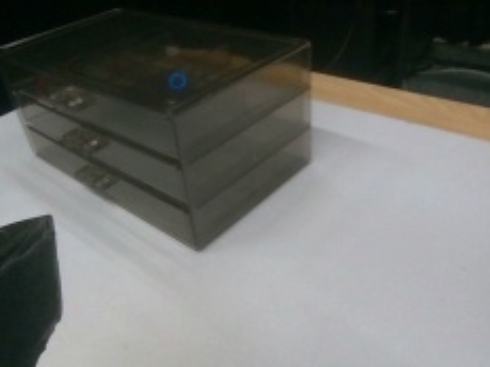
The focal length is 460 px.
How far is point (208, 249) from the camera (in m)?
0.314
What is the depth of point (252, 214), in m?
0.338
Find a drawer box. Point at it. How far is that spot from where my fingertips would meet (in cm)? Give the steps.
Where the fingertips would meet: at (265, 237), depth ≈ 11.2 cm
Drawer box: at (159, 110), depth ≈ 25.8 cm
Forward = object depth − fingertip depth = 25.8 − 11.2 = 14.6 cm
Right of the fingertips ≈ -4.8 cm
Down from the fingertips ≈ -6.3 cm
Total distance = √(forward² + right² + down²) = √(14.6² + (-4.8)² + (-6.3)²) = 16.6 cm
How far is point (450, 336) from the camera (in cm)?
24.1
